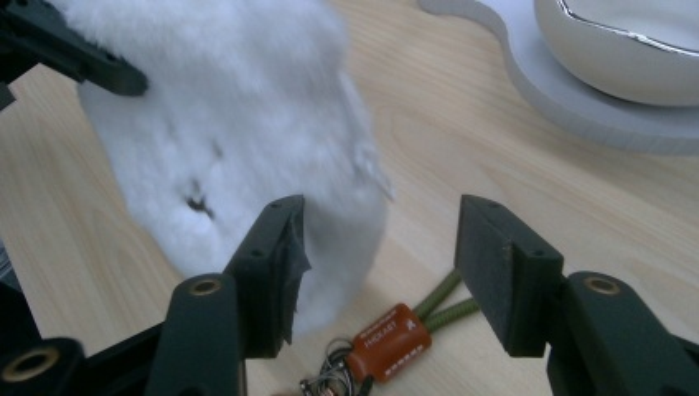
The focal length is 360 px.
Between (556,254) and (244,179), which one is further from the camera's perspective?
(244,179)

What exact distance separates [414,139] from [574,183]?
0.095 metres

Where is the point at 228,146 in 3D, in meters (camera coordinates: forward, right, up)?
(0.132, -0.044, 0.019)

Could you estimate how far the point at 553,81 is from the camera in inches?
8.38

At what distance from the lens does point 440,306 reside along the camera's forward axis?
0.596ft

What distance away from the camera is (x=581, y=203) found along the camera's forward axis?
0.626ft

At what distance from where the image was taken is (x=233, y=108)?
0.410ft

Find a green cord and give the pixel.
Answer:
(447,317)

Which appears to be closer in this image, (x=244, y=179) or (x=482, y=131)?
(x=244, y=179)

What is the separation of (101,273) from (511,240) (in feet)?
0.865

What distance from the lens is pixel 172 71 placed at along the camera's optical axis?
12.0 cm

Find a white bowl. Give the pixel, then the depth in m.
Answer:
(627, 50), 0.150 m

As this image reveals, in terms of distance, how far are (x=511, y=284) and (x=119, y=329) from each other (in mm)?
235

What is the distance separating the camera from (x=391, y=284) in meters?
0.194

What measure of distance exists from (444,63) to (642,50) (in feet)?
0.421

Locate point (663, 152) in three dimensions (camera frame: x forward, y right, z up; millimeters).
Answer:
(191, 169, 24)

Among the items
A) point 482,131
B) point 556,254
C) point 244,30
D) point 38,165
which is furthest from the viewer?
point 38,165

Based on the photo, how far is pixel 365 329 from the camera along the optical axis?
0.599ft

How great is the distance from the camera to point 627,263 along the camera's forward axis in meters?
0.173
